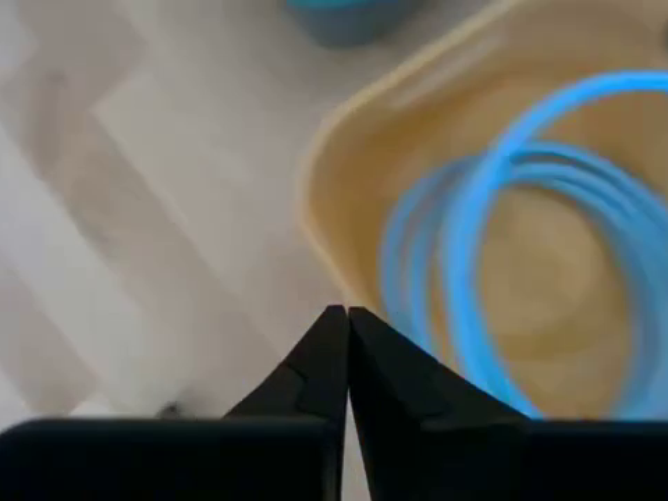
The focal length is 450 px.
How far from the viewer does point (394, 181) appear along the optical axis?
0.229 m

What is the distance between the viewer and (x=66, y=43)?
23.9cm

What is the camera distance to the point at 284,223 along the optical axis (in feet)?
0.772

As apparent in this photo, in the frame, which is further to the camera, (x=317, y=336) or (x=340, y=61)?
(x=340, y=61)

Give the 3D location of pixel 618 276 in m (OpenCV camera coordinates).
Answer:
(0.136, 0.012, 0.223)

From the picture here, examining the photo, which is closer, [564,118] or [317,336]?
[317,336]

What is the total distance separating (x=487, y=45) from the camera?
0.720 ft

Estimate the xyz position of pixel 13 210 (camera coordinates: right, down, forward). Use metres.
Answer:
(-0.184, -0.023, 0.246)

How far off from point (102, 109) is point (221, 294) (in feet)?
0.397

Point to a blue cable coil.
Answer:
[532, 238]

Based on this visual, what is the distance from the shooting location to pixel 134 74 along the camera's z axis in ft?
0.778

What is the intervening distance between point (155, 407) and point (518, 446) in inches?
9.79

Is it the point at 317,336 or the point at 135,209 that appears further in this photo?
the point at 135,209

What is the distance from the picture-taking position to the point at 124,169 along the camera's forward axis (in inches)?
9.46

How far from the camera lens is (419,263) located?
22.9 cm

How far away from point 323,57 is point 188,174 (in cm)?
9.3

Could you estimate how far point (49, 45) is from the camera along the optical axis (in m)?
0.240
